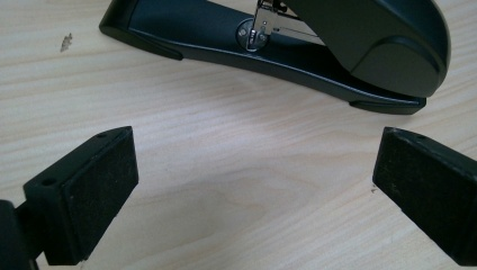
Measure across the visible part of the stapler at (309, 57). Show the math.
True span ≈ 17.7 cm
Edges: (167, 57), (449, 57)
Span in pixels = 449 − 167 = 282 px
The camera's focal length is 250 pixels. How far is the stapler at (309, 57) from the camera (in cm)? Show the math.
Distance = focal length × true span ÷ span in pixels = 250 × 17.7 ÷ 282 = 15.7 cm
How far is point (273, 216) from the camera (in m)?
0.150
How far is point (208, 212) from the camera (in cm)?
14.6
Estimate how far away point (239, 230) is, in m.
0.145
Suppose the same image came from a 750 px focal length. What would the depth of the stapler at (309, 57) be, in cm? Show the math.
Distance = focal length × true span ÷ span in pixels = 750 × 17.7 ÷ 282 = 47.1 cm
